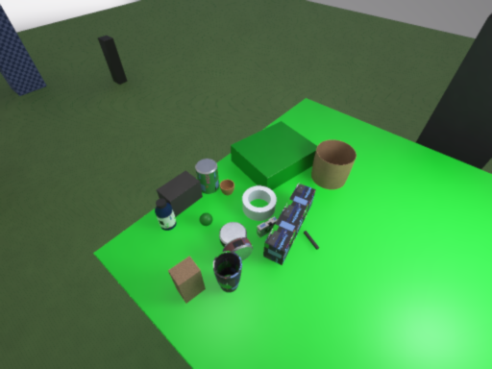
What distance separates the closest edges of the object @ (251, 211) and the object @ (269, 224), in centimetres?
About 2.8 centimetres.

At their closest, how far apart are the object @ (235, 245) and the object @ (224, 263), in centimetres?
About 1.4 centimetres.

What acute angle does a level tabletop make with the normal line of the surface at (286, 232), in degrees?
About 89 deg.

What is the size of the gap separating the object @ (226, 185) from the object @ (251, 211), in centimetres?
About 5.1 centimetres.

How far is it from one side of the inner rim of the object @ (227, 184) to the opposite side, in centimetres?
About 4.7 centimetres.

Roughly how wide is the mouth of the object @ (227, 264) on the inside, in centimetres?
About 6.5 centimetres.

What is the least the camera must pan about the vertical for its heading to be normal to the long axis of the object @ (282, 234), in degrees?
About 61 deg.

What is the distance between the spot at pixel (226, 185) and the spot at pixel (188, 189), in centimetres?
About 15.7 centimetres.

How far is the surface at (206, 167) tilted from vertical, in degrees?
About 88 deg.

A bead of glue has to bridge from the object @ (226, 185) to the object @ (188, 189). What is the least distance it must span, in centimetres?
About 6.5 centimetres.

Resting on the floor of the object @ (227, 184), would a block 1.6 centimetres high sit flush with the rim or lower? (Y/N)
Y.

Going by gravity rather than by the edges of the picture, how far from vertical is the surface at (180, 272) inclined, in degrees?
About 90 deg.

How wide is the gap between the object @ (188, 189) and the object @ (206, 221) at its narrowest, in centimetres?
About 7.2 centimetres.

